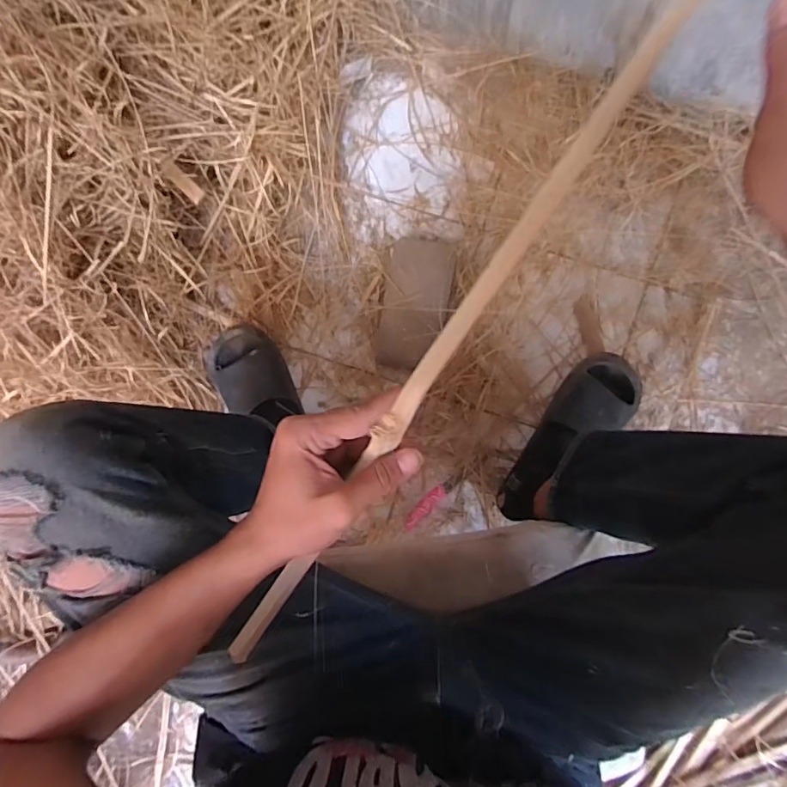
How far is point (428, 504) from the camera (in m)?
0.853
